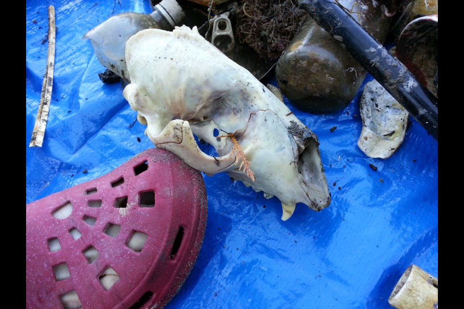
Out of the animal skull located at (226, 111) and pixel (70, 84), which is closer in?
animal skull located at (226, 111)

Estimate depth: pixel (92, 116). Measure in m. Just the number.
0.523

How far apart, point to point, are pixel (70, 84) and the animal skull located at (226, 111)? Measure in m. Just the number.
0.255

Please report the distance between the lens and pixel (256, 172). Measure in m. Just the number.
0.384

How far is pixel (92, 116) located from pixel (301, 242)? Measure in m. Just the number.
0.279

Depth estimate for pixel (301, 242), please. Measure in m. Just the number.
0.428

